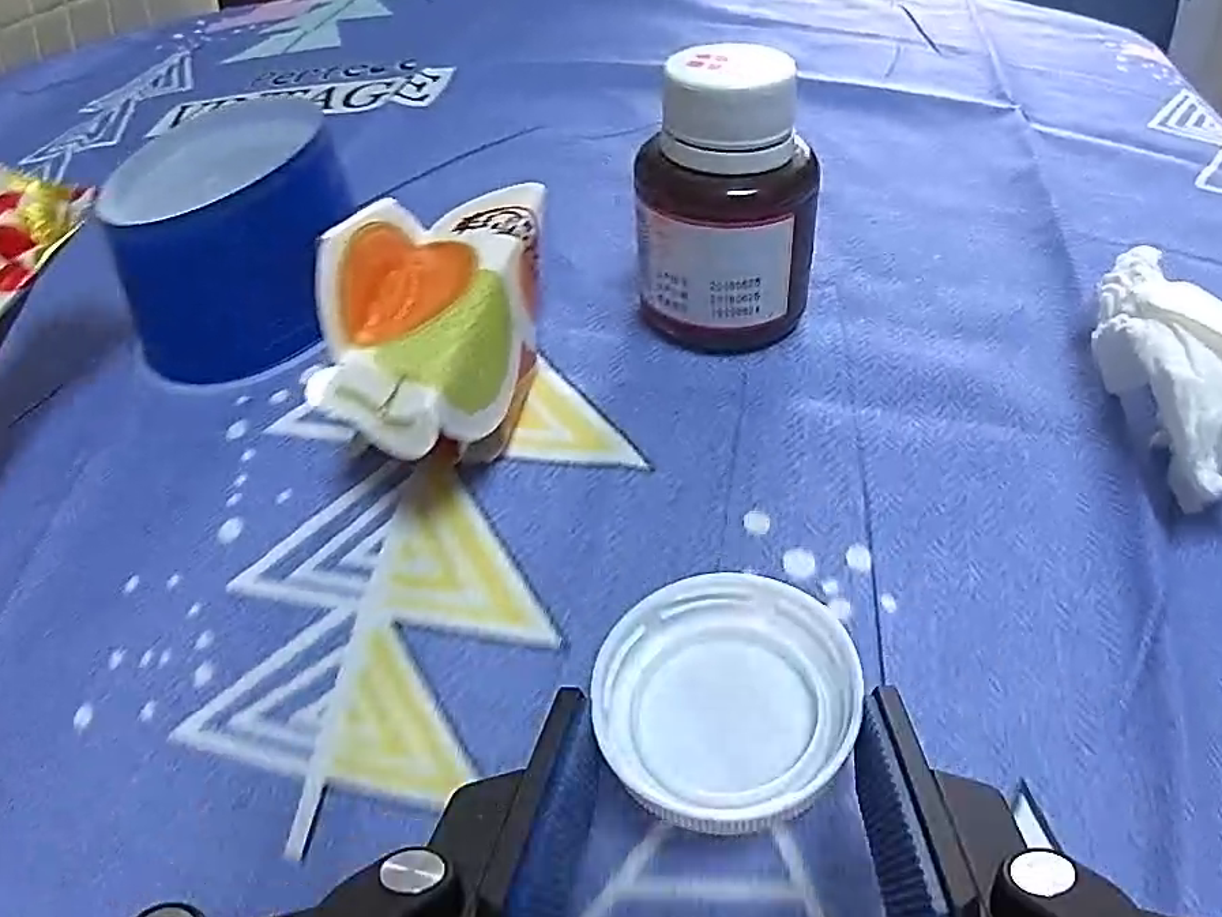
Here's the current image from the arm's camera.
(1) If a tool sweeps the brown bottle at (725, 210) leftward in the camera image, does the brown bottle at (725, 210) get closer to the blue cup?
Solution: Yes
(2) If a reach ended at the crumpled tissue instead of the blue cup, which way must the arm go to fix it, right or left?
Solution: Left
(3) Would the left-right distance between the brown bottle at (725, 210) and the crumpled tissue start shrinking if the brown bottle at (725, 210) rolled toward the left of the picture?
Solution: No
